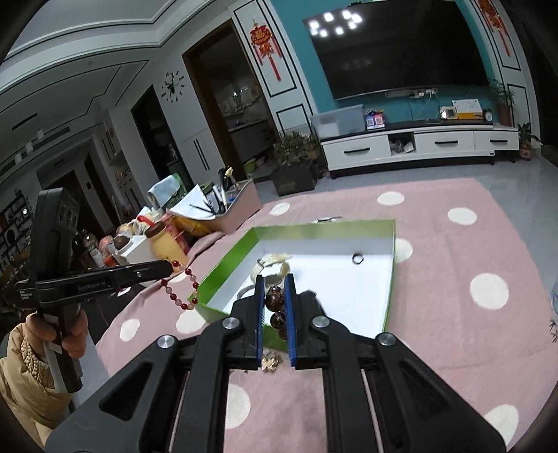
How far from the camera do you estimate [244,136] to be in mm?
3293

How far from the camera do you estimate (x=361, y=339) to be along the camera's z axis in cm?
7.2

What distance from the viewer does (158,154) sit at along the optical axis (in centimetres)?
353.0

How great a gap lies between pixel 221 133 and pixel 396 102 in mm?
2186

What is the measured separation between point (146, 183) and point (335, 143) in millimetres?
3305

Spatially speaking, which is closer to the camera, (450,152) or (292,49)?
(450,152)

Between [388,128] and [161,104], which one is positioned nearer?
[388,128]

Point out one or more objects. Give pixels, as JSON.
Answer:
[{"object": "dark brown bead bracelet", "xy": [277, 308]}]

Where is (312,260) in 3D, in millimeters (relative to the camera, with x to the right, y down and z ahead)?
(68, 63, 395)

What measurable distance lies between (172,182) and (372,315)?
792 mm

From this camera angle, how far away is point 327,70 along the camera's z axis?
1583 millimetres

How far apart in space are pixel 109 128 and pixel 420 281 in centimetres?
454.9

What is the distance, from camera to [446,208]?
14.16 inches

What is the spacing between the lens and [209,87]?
241.9cm

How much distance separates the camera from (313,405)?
0.562ft

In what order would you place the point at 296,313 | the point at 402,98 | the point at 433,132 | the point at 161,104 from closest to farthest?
1. the point at 296,313
2. the point at 433,132
3. the point at 402,98
4. the point at 161,104

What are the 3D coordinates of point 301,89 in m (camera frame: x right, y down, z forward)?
(0.257, -1.367, 1.818)

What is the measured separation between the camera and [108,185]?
3568 mm
